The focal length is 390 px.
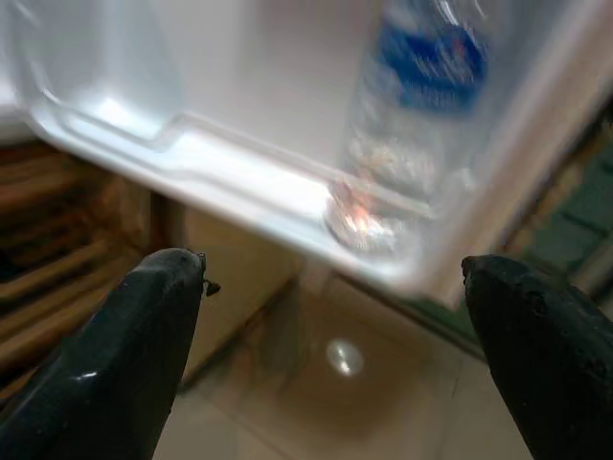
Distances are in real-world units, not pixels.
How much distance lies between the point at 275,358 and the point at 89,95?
2.692 feet

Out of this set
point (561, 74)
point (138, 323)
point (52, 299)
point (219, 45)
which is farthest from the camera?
point (52, 299)

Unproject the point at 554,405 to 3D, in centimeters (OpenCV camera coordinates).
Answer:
(4.3, 3.1, 6.8)

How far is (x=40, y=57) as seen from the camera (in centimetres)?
27.4

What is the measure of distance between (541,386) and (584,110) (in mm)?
161

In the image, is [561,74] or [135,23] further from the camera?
[135,23]

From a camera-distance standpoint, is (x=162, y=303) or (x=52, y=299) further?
(x=52, y=299)

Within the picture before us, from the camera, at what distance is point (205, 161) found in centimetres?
27.3

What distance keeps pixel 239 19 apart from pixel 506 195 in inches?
7.84

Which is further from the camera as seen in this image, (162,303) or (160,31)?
(160,31)

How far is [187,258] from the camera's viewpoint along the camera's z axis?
89mm

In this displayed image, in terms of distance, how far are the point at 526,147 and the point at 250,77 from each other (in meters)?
0.180

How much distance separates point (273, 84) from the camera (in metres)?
0.266

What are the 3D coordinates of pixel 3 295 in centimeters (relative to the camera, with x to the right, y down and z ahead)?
(-36.4, 8.3, 46.3)

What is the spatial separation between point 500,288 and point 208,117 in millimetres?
257

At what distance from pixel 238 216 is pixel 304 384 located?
0.791m

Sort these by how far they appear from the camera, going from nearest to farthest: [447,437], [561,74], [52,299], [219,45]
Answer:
[561,74] < [219,45] < [52,299] < [447,437]

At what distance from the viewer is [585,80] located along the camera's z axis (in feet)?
0.550

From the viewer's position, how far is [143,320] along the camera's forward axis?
0.212ft

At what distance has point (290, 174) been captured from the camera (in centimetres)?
27.4

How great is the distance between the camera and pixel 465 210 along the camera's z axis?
0.712 feet

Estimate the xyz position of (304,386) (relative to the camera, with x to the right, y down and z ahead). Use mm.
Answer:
(-9, 391, 947)

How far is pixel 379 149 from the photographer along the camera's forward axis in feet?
0.759
